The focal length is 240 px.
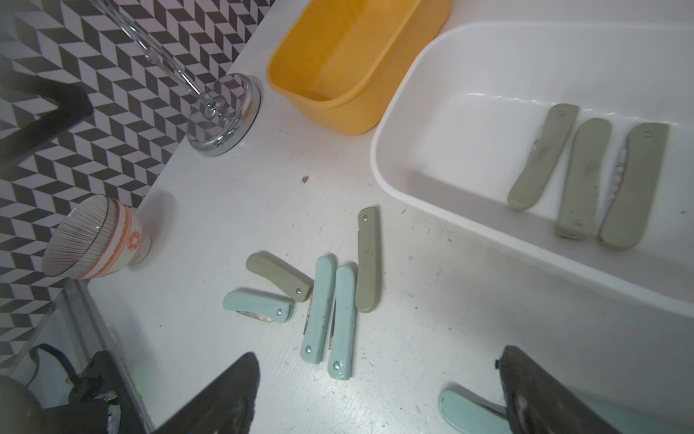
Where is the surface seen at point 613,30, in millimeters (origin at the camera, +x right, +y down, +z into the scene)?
(182, -126, 170)

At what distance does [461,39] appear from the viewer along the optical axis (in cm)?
21.7

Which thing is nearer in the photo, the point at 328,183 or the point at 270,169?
the point at 328,183

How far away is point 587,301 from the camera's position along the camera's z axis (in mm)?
175

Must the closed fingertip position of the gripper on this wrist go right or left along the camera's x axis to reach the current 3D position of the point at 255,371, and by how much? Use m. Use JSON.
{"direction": "left", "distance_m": 0.044}

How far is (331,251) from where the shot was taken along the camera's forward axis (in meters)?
0.267

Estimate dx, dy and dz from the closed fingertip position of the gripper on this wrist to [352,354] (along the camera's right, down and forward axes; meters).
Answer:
(-0.007, 0.063, 0.130)

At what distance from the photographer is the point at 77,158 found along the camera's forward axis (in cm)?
41.0

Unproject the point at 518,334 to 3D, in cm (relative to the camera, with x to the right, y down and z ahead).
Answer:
(12.4, 7.9, 18.4)

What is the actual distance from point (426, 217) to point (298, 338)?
172 millimetres

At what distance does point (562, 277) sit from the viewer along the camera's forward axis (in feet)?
0.607

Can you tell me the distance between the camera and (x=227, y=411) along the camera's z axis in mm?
76

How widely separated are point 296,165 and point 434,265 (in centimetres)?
21.3

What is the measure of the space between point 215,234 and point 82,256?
167 millimetres

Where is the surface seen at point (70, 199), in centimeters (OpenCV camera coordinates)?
(-49.8, -3.7, 42.4)

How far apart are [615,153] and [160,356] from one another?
520mm

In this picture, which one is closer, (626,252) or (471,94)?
(626,252)

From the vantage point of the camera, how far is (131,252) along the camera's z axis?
363mm

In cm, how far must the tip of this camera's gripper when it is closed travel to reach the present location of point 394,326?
13.4

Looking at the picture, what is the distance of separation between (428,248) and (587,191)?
128mm

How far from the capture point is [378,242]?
0.248 meters

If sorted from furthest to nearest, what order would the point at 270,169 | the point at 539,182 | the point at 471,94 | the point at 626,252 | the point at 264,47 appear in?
the point at 264,47 → the point at 270,169 → the point at 471,94 → the point at 539,182 → the point at 626,252

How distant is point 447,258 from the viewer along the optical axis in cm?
22.0

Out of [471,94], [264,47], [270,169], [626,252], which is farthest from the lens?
[264,47]

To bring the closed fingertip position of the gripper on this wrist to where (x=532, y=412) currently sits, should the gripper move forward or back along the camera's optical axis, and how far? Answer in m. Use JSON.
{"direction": "back", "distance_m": 0.021}

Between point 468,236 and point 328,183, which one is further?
point 328,183

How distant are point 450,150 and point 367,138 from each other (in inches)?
3.93
